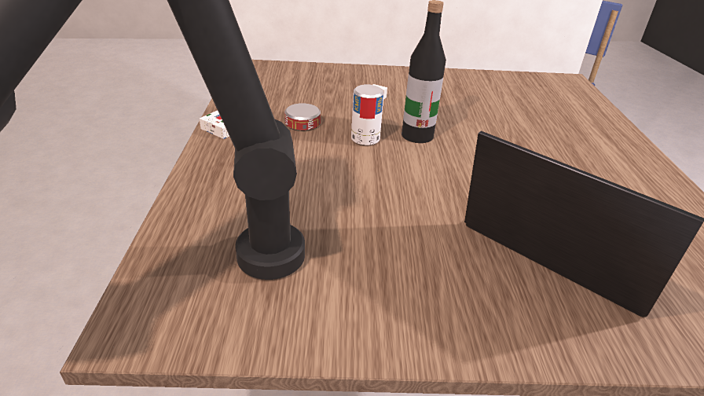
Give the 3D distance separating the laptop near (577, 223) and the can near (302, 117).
That's roughly 64.5 centimetres.
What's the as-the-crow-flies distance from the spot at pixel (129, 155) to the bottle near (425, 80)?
Close to 208.0 centimetres.
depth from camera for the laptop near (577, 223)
It's 71.2 centimetres away.
